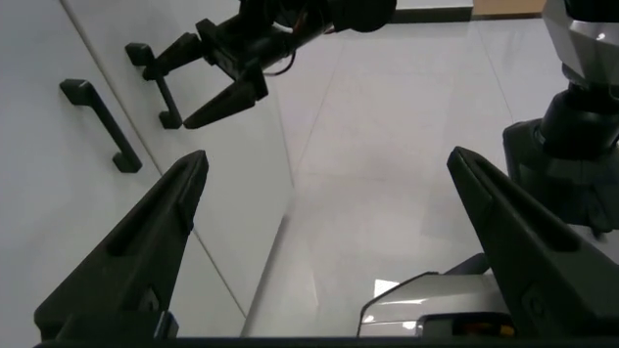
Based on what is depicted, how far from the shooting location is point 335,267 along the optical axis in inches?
33.64

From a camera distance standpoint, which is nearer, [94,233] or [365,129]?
[94,233]

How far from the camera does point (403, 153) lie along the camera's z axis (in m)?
1.101

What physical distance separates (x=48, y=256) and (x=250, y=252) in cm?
42.7

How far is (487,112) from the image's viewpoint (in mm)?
1186

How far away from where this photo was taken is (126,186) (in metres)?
0.357

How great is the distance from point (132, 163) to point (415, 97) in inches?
46.91

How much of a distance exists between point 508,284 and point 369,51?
65.82 inches

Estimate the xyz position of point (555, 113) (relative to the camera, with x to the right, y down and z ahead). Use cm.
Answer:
(32.2, -7.9, 41.7)

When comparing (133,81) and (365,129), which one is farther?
(365,129)

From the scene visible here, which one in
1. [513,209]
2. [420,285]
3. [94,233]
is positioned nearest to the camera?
[513,209]

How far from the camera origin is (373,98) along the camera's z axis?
1337mm

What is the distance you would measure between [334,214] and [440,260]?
0.318m

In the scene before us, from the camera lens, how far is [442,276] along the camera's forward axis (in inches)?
22.00

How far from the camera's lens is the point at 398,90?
1.353 meters

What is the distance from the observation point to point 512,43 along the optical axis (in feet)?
4.946

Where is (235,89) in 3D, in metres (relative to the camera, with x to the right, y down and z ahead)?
(-0.072, -0.083, 0.315)

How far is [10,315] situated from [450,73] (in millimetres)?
1525

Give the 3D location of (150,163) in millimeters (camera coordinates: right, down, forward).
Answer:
(-196, -13, 393)

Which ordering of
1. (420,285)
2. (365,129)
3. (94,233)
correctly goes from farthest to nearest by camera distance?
(365,129) > (420,285) > (94,233)

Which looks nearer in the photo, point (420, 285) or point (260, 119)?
point (420, 285)

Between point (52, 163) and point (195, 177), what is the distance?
0.800 feet

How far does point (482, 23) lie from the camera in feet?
5.484
